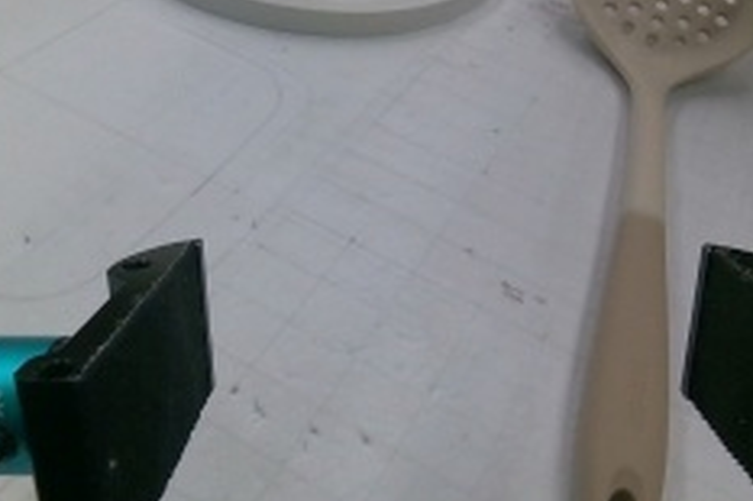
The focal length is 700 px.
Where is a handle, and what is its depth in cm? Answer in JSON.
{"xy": [622, 428], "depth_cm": 19.0}
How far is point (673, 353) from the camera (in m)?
0.226
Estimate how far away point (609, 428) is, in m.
0.191
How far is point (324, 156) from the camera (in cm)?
26.4
